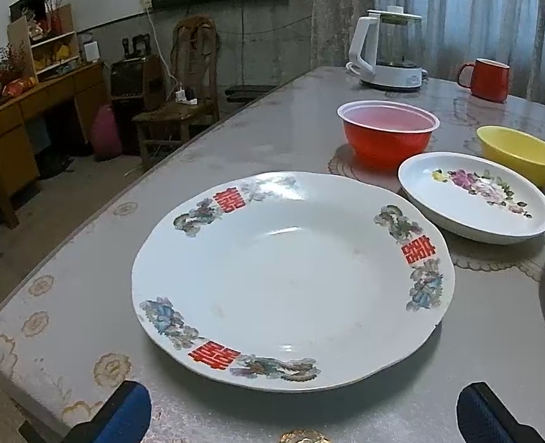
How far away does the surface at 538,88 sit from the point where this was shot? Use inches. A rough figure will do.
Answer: Maybe 57 inches.
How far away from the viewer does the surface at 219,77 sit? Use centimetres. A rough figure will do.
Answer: Roughly 231 centimetres.
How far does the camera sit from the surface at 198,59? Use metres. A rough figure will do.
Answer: 2.21 metres or so.
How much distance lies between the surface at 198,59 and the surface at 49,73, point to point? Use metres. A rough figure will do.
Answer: It comes to 1.32 metres.
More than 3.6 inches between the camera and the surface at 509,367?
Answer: yes
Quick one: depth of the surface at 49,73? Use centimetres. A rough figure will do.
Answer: The depth is 239 centimetres.
